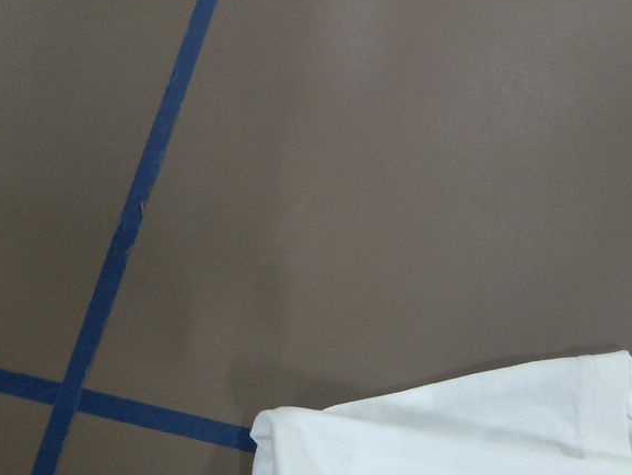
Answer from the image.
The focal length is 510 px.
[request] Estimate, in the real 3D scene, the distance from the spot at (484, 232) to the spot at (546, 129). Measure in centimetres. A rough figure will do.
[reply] About 7 centimetres, straight-line.
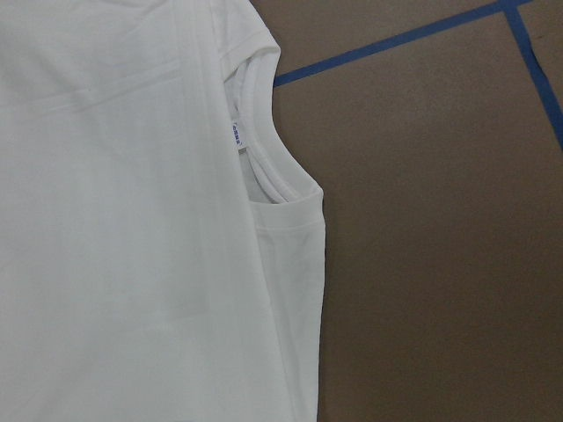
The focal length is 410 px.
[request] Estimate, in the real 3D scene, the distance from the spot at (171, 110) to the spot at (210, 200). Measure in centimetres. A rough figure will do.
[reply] About 10 centimetres, straight-line.
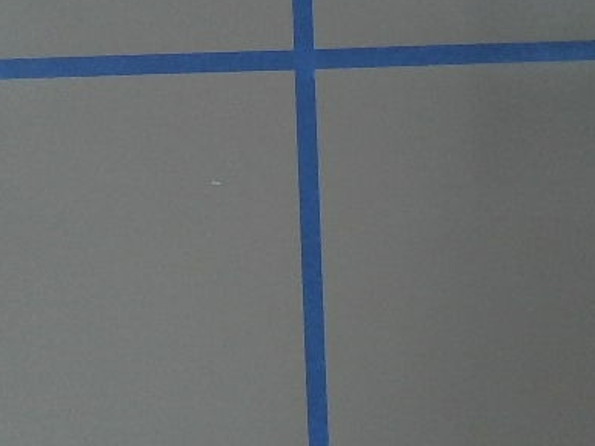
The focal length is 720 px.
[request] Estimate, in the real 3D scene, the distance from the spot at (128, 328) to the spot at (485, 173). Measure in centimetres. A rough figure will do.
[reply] About 19 centimetres, straight-line.
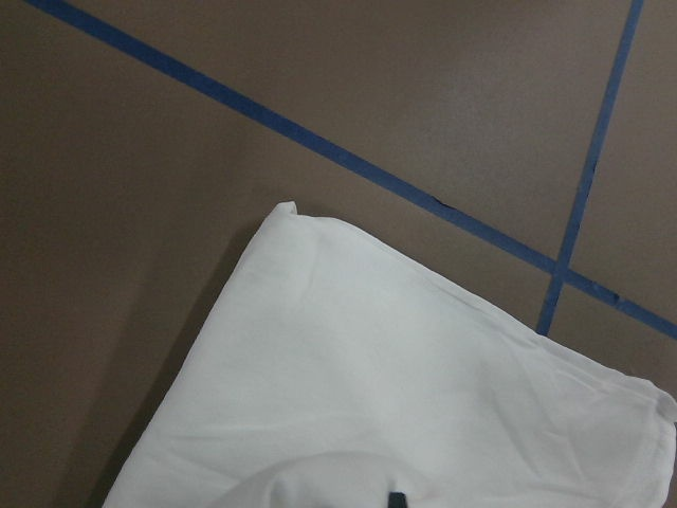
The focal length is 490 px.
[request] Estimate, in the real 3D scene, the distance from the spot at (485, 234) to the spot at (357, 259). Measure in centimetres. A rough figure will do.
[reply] About 9 centimetres, straight-line.
